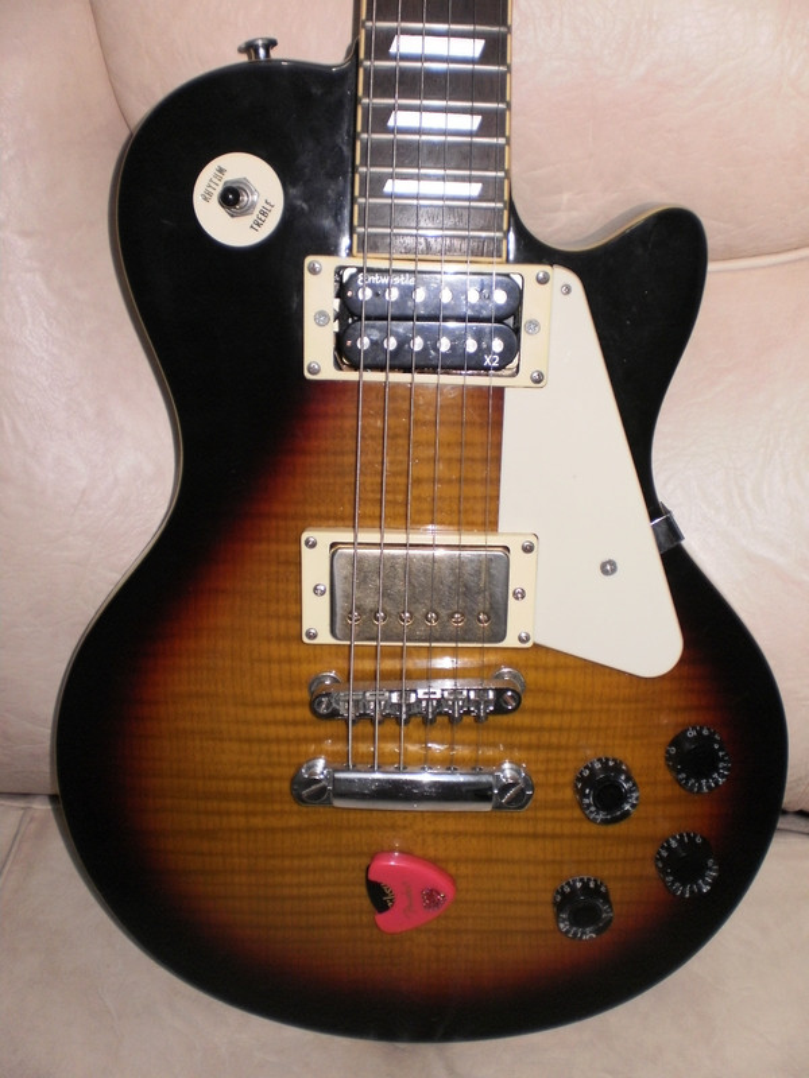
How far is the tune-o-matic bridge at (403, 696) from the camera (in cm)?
47.5
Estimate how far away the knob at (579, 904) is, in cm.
50.0
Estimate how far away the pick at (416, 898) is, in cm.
49.8
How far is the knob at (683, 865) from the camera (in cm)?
49.8
